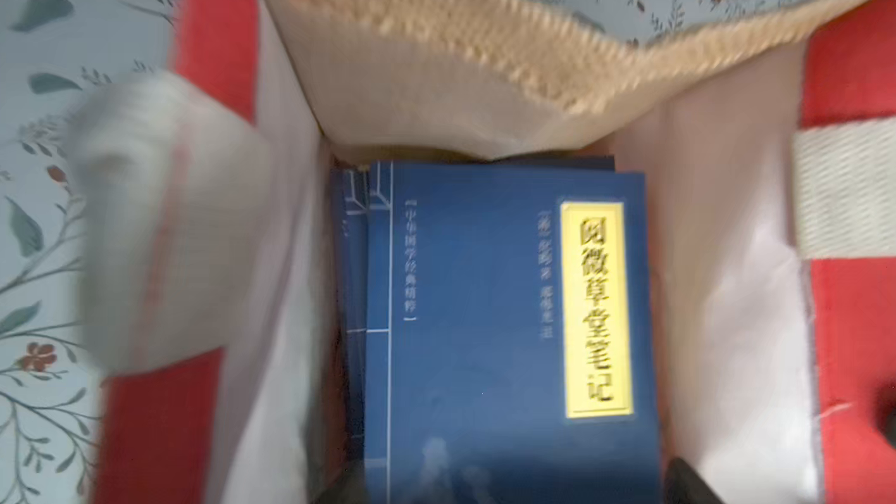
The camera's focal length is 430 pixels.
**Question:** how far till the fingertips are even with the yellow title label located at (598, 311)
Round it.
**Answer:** 9 centimetres.

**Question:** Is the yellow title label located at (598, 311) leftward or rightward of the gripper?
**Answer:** Right.

